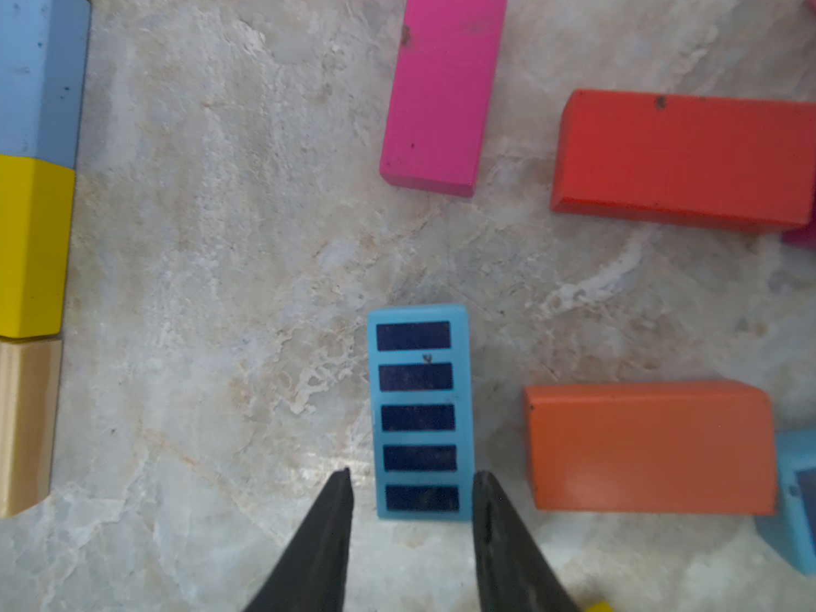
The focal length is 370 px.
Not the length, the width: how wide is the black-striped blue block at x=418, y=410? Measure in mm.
28 millimeters
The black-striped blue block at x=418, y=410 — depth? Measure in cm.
10.5 centimeters
